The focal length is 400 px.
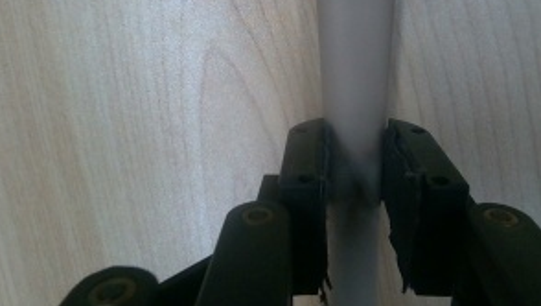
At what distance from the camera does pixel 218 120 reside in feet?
0.401

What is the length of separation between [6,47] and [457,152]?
0.138 meters

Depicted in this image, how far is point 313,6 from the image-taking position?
0.114m

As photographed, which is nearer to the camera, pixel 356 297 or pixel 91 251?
pixel 356 297

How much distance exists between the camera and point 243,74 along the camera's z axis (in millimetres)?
119

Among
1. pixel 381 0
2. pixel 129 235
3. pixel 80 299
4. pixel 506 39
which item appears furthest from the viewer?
pixel 129 235

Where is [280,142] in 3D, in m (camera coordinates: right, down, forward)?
(0.003, -0.003, 0.121)

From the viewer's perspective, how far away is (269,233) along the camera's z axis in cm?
6.8

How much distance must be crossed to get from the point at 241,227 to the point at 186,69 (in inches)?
2.62

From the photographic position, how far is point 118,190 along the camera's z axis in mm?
128

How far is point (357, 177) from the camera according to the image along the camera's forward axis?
0.093 meters

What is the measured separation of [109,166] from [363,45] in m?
0.085

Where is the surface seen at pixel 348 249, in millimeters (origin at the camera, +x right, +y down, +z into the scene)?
(19, 24, 97)

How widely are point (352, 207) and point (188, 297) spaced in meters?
0.044

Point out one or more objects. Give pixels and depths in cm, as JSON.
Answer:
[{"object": "shaft", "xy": [356, 54], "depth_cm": 8.7}]

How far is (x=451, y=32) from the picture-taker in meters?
0.111

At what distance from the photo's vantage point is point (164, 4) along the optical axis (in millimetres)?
119

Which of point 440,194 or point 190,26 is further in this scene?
point 190,26
